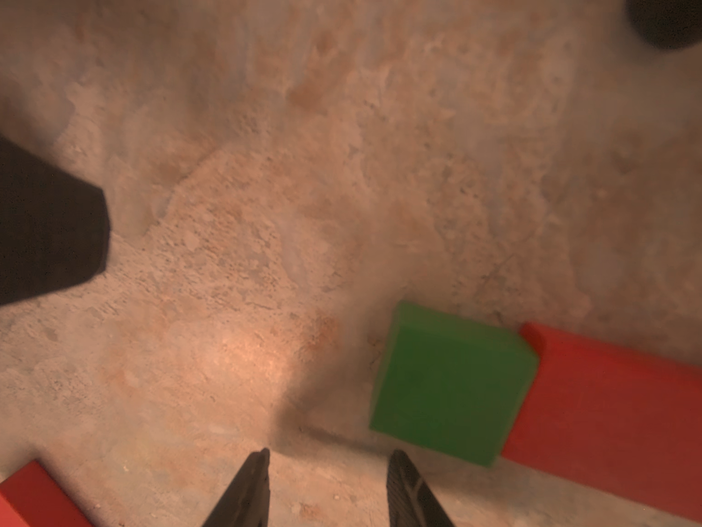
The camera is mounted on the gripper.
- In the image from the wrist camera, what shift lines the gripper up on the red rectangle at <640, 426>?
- Right by 6.8 centimeters, up by 3.3 centimeters.
